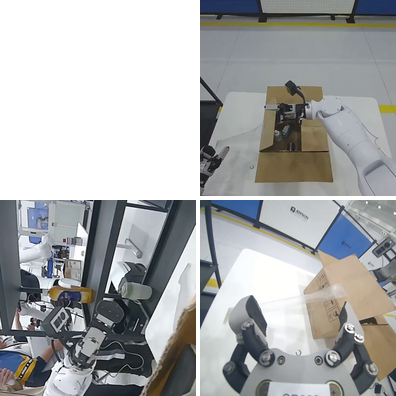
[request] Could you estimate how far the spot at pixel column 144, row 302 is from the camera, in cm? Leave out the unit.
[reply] 107.0
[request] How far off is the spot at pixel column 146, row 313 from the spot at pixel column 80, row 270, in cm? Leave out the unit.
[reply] 96.7
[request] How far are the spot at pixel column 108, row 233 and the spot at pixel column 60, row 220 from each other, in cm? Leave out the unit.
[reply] 380.0
